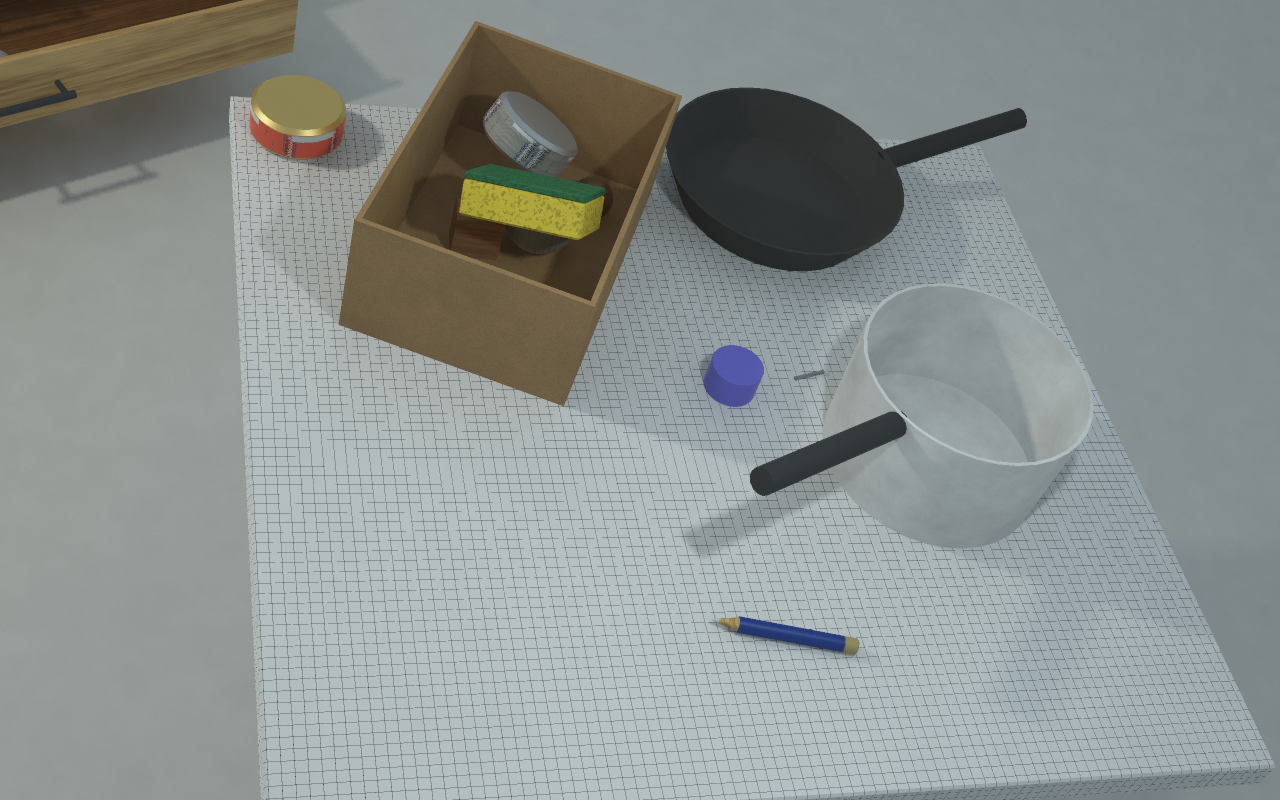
how far away is the pot at pixel x=959, y=397 from the camera in this shot
Round it. Answer: 1.5 meters
Quick one: the point at x=1032, y=558 nearer the lens than the point at x=720, y=197? Write 1 for yes and 0 for no. Answer: 1
Tell me if the point at x=828, y=225 is nearer to the camera than 2.4 meters. Write 1 for yes and 0 for no. Answer: 1
